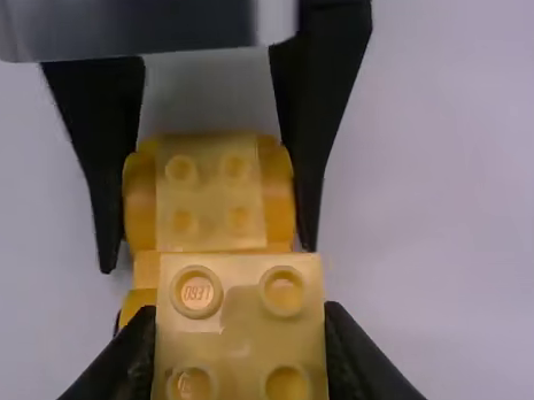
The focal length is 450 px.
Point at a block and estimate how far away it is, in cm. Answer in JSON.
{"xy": [239, 361], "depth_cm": 8.0}
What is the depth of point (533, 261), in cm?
17.3
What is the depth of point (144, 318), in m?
0.08
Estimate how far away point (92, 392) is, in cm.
6.0
